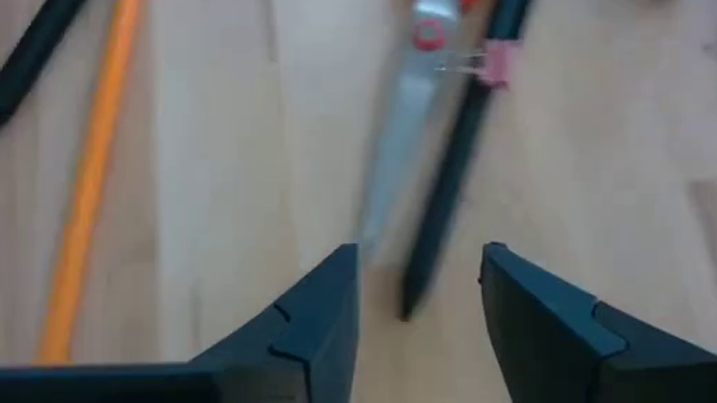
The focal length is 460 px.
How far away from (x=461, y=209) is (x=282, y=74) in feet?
0.264

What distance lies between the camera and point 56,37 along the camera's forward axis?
176 mm

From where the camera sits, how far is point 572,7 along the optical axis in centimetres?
16.1

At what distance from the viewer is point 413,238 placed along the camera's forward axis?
5.85 inches

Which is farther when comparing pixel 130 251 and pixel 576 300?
pixel 130 251

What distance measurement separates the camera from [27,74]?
0.563 ft

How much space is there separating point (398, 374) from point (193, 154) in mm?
101

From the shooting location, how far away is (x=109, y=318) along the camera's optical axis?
15.4 cm

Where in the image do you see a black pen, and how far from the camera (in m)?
(458,146), 0.149 m

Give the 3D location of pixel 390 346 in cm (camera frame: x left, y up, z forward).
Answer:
(-1.0, -4.5, 14.3)

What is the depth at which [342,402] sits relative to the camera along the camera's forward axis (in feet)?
0.274

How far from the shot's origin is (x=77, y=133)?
0.170 meters

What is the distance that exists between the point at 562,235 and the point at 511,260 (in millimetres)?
61

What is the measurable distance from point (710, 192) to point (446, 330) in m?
0.099

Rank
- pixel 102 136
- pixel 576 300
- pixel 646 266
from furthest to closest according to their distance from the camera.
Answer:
pixel 102 136 > pixel 646 266 > pixel 576 300

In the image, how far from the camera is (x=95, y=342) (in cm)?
15.3

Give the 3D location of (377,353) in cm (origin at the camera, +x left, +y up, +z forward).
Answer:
(-0.6, -4.7, 14.3)

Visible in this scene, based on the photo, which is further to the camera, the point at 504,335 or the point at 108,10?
the point at 108,10
